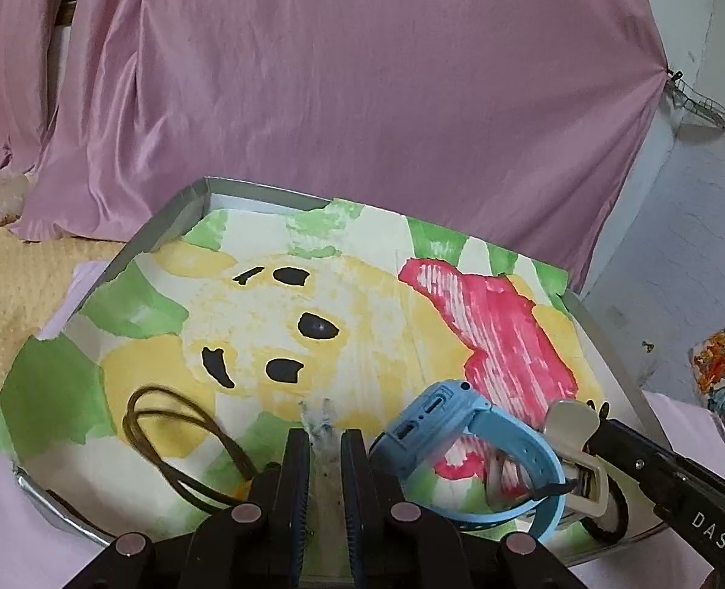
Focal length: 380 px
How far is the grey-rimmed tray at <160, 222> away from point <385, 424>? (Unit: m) 0.171
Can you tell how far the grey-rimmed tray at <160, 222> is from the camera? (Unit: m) 0.198
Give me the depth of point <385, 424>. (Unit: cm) 16.7
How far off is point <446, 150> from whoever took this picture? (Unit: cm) 88.3
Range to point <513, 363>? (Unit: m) 0.253
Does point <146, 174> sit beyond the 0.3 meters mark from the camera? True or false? true
